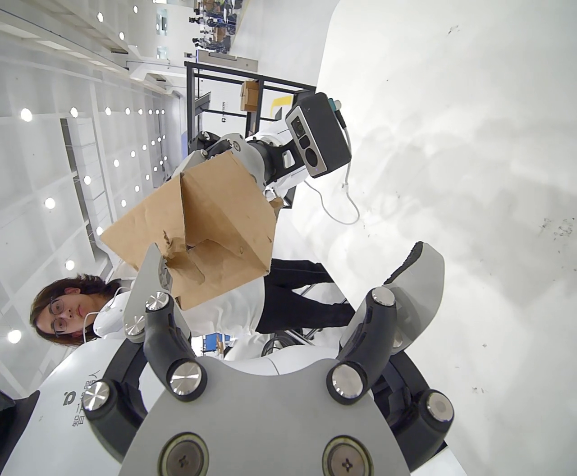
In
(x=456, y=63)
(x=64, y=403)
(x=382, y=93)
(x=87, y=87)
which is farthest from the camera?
(x=87, y=87)

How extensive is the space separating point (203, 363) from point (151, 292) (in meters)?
0.044

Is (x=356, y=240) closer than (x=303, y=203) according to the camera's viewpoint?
Yes

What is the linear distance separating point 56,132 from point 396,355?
5.024 metres

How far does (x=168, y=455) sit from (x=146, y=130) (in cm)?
681.0

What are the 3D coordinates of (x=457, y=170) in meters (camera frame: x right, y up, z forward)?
(0.224, 0.077, 0.252)

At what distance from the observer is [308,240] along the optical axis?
673 mm

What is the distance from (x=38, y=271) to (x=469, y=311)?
15.629ft

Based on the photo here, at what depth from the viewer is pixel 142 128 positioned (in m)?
5.359

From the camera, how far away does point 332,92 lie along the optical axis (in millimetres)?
530

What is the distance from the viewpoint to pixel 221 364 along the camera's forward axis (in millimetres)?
64

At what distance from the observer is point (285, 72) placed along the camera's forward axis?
2644 mm

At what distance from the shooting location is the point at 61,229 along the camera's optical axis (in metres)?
3.527

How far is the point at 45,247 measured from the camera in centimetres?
323.5

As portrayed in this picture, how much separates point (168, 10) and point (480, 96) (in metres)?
6.640

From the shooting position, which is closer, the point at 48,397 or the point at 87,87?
the point at 48,397

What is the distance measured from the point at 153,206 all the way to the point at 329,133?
0.498ft

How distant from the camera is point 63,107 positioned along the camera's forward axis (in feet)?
10.947

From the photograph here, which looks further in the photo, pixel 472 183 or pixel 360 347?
pixel 472 183

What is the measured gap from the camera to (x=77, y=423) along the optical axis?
10.29 inches

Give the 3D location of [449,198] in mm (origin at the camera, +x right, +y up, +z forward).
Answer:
(221, 44, 264)

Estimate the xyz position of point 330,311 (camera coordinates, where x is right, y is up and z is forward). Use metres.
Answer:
(0.255, -0.376, 1.028)

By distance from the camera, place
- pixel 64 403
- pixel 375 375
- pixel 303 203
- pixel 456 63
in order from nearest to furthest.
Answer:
pixel 375 375, pixel 456 63, pixel 64 403, pixel 303 203
